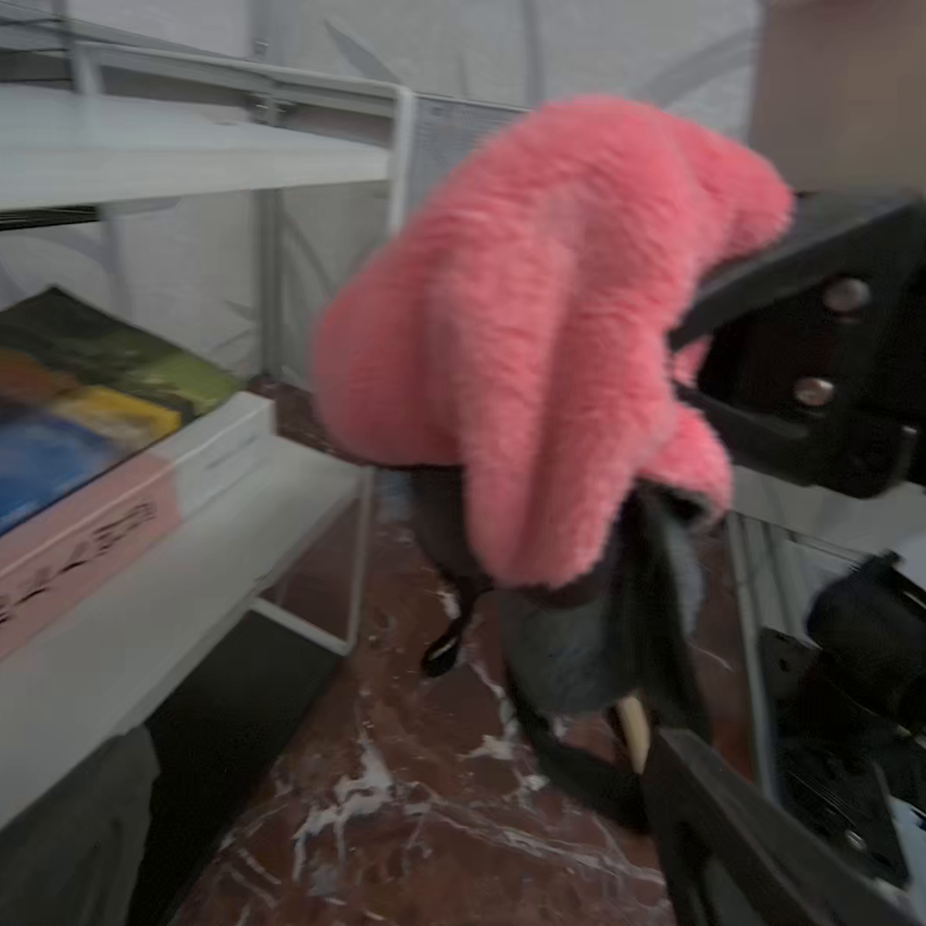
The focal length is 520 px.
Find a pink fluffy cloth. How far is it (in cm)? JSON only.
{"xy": [495, 361], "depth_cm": 8.7}
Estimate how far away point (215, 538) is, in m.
0.279
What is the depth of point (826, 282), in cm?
12.0
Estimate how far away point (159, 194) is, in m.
0.139
